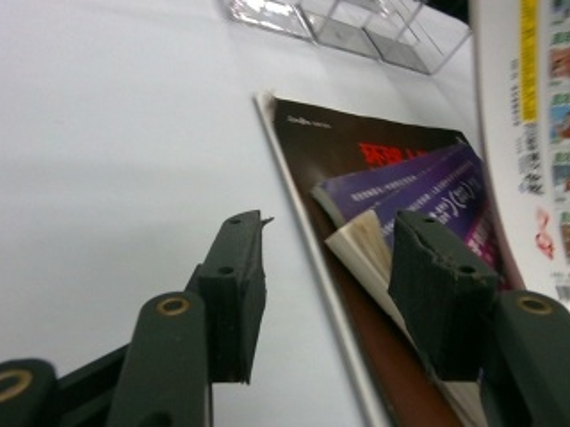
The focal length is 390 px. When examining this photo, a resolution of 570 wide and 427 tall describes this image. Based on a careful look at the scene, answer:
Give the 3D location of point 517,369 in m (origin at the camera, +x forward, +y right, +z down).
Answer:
(0.058, 0.036, 0.024)

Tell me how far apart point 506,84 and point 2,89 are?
0.893ft

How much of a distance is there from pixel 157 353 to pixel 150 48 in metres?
0.216

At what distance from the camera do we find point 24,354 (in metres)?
0.120

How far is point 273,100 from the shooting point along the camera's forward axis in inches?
9.57

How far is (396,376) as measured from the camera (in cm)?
17.0

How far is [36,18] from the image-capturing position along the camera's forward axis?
0.656 ft

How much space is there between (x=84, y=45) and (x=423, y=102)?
0.288 m

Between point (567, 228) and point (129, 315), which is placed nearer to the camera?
point (129, 315)

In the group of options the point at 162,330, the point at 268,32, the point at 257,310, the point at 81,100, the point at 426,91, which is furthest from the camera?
the point at 426,91

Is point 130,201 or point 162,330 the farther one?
point 130,201

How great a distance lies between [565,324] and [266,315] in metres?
0.119

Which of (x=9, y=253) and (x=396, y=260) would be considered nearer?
(x=396, y=260)

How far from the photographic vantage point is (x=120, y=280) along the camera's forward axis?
145mm

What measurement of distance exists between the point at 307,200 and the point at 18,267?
0.130m

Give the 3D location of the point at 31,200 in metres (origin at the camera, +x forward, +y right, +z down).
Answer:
(0.147, -0.095, -0.005)

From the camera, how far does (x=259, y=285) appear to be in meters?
0.085

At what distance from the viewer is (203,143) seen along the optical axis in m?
0.205

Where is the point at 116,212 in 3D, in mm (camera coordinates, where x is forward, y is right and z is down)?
(160, -69, 0)

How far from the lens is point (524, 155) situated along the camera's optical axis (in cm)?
23.4

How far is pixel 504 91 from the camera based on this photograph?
23.9 centimetres

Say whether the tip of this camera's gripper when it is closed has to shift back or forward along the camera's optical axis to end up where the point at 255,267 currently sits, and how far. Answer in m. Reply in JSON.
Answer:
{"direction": "back", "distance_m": 0.032}

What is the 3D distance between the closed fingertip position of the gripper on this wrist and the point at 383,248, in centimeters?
7.2

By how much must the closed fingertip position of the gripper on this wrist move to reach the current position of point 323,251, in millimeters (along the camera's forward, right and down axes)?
(81, 6, 12)

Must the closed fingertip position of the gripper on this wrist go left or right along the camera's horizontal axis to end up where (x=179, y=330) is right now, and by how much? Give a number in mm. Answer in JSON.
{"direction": "left", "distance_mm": 30}

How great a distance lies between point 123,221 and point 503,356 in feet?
0.463

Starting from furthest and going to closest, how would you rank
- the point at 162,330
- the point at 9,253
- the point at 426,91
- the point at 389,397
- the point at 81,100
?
the point at 426,91
the point at 81,100
the point at 389,397
the point at 9,253
the point at 162,330
